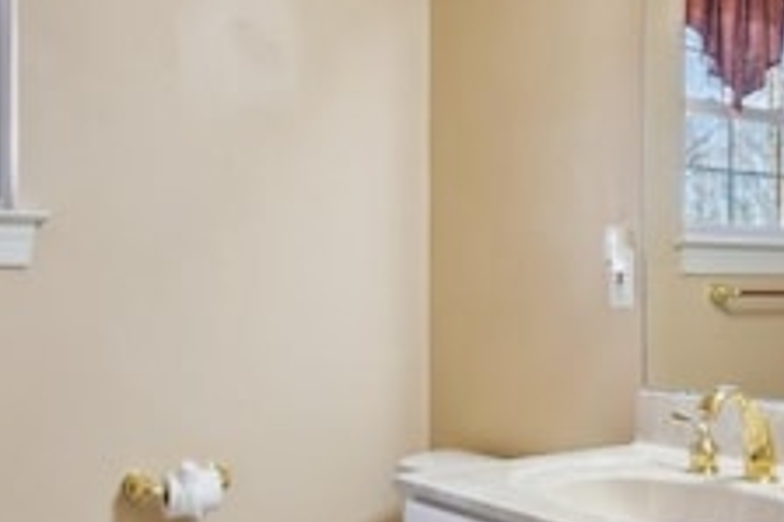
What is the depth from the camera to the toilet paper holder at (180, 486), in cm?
219.1
